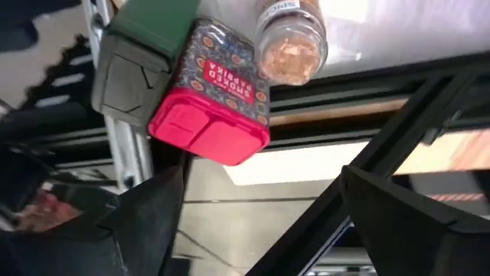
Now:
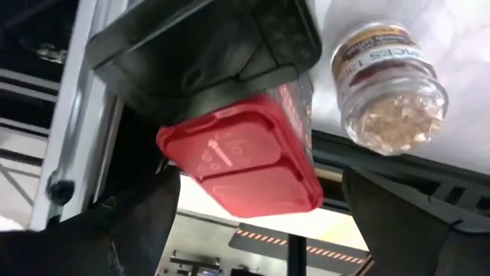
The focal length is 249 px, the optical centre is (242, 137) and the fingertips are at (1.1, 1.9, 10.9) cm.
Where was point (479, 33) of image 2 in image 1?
out of view
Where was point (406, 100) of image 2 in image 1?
[288, 42]
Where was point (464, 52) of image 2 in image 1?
out of view
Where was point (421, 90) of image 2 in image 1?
[296, 32]
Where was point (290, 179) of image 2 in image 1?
[227, 127]
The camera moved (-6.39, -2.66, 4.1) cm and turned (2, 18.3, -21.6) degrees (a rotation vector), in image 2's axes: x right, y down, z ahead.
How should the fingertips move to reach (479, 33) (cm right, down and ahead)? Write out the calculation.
Same point in image 1: out of view, so can't triangulate
Depth: about 11.7 cm
Right of the camera = (x - centre x) * depth / focal length = (479 - 242) * 11.7 / 249 = 11.1 cm
Down from the camera = (y - centre y) * depth / focal length = (33 - 137) * 11.7 / 249 = -4.9 cm
From the fingertips = (right, down, depth) - fingertips = (11.1, -4.9, 11.7) - (1.1, 1.9, 10.9) = (10.0, -6.8, 0.8) cm
Would closing now pinch that exact spot? no
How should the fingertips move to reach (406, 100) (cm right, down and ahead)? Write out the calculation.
Same point in image 1: (288, 42)
Lens distortion: small
With the camera's turn undone = (288, 42) rotated by (-2, -18.3, 21.6) degrees = (239, 62)
Disparity in x = 239 - 406 = -167 px
Pixels from centre = 239 - 242 = -3 px
Depth = (focal length * move right - pixels from centre * move ahead) / disparity = (249 * (-6.39) - (-3) * 4.1) / (-167) = (-1591.11 - (-12.3)) / (-167) = -1578.81 / (-167) = 9.5 cm
Right of the camera = (x - centre x) * depth / focal length = (406 - 242) * 9.5 / 249 = 6.3 cm
Down from the camera = (y - centre y) * depth / focal length = (100 - 137) * 9.5 / 249 = -1.4 cm
From the fingertips = (right, down, depth) - fingertips = (6.3, -1.4, 9.5) - (1.1, 1.9, 10.9) = (5.2, -3.3, -1.4) cm
Would closing now pinch that exact spot? no
